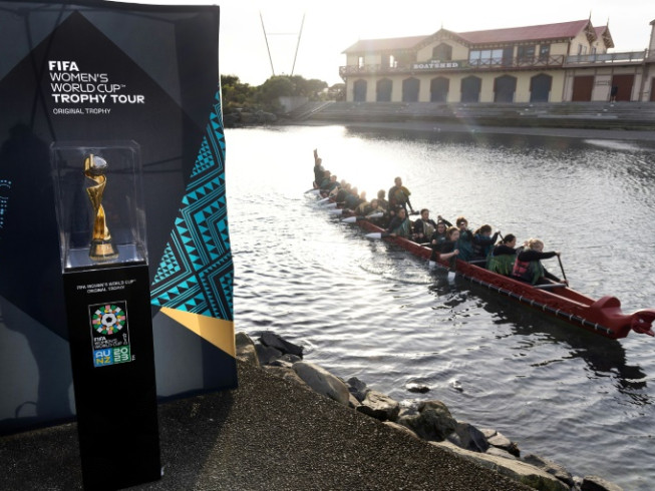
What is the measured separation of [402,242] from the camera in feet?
59.1

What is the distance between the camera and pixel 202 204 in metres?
5.91

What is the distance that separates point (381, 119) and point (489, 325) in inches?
2220

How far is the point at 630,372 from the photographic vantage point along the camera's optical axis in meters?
10.4

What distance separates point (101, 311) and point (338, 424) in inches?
105

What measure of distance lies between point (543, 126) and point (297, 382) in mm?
52152

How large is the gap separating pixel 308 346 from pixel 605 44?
6800 cm

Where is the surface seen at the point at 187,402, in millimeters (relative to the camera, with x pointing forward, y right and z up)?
(6086, -1559, -1742)

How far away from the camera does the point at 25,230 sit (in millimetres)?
5222

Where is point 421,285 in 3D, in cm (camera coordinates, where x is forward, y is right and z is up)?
(1490, 253, -106)

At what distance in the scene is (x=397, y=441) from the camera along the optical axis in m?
5.50

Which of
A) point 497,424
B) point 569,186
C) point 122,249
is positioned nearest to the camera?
point 122,249

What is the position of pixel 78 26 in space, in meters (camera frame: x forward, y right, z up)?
(5.12, -2.33, 2.05)

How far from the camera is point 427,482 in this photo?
4.93 m

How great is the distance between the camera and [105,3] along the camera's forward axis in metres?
5.17

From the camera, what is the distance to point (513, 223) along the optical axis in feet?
70.8

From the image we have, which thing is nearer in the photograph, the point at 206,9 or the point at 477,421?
the point at 206,9

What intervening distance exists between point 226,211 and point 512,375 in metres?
6.79

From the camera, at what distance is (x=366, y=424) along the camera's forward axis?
5.76 m

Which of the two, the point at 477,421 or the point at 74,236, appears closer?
the point at 74,236

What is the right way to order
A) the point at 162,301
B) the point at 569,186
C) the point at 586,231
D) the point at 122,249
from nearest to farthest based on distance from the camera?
the point at 122,249, the point at 162,301, the point at 586,231, the point at 569,186

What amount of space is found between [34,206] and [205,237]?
66.2 inches

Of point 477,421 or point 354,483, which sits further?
point 477,421
